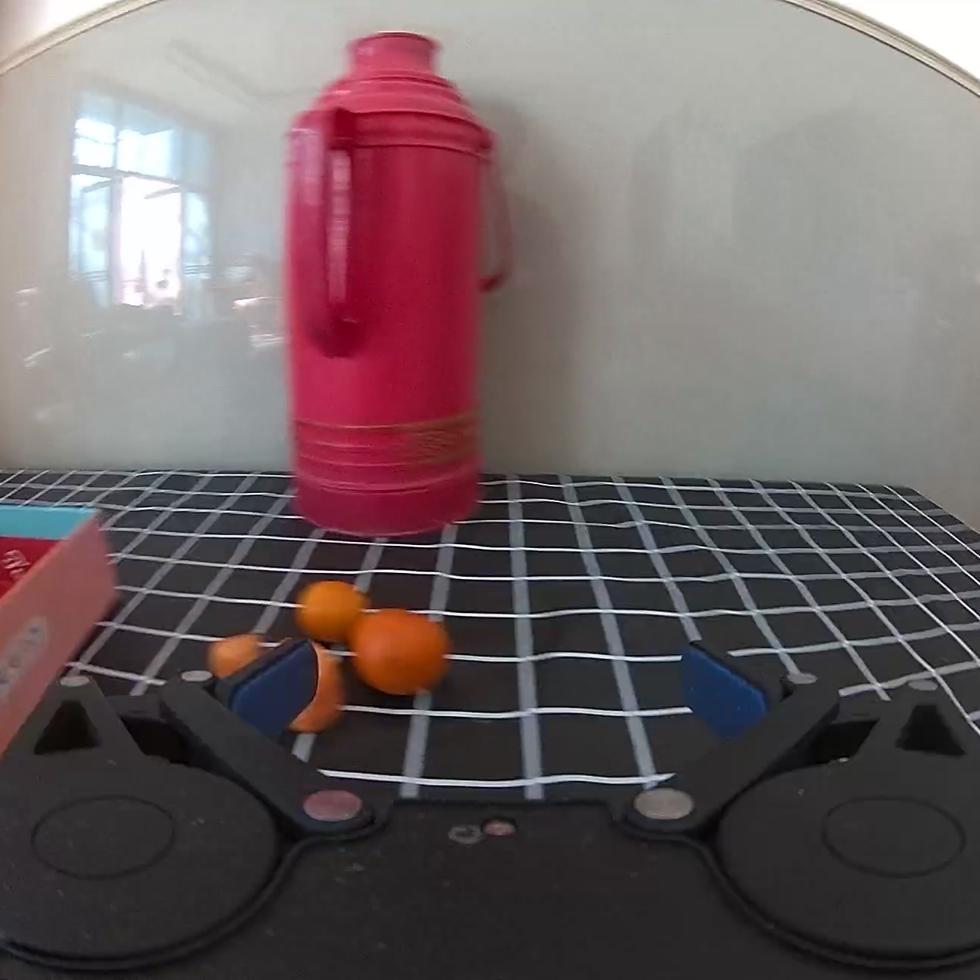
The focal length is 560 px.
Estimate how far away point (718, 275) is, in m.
0.44
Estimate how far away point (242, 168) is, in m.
0.40
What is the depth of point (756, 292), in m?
0.45
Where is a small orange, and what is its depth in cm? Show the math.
Position in the image: (399, 647)
Endpoints: (353, 652), (448, 652)
Span in pixels = 448 - 353 = 95 px
Real span ≈ 3.9 cm
Distance = focal length × real span / span in pixels = 560 × 3.9 / 95 = 23.0 cm
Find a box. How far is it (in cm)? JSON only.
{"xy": [30, 597], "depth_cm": 19.0}
